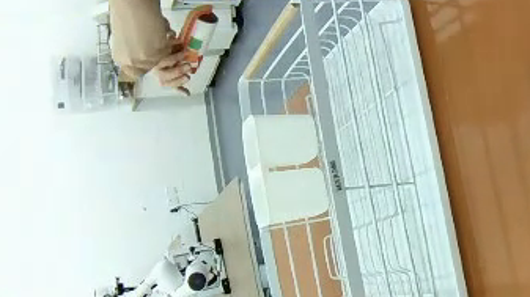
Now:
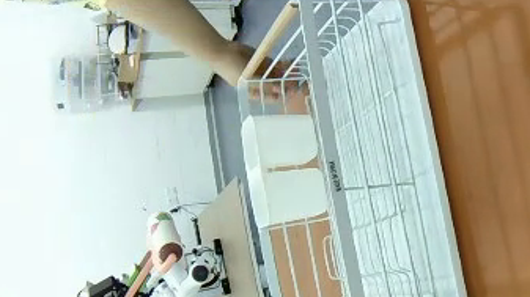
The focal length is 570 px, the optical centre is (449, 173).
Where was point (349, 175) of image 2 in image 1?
[350, 174]
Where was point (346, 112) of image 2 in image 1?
[347, 111]
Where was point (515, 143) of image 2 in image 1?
[515, 143]
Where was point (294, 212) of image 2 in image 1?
[295, 212]
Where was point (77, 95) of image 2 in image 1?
[78, 94]
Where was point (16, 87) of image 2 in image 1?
[17, 86]
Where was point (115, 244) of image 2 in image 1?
[116, 244]
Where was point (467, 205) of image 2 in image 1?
[468, 204]
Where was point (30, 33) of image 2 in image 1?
[31, 33]
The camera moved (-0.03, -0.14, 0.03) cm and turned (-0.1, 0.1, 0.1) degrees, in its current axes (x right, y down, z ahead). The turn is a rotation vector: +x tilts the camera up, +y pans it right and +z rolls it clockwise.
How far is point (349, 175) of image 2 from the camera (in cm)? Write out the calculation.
Match in image 1: (350, 174)
Lens distortion: small
Without the rotation = (350, 174) rotated by (0.1, -0.1, -0.1) degrees = (349, 173)
Shift in y = 173 − 175 = -2 px, too small to triangulate
Estimated depth ≈ 86.3 cm
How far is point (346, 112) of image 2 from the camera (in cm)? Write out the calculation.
Match in image 1: (347, 111)
Lens distortion: small
Without the rotation = (347, 111) rotated by (0.1, -0.1, -0.1) degrees = (346, 110)
Shift in y = 110 − 112 = -2 px, too small to triangulate
Estimated depth ≈ 83.4 cm
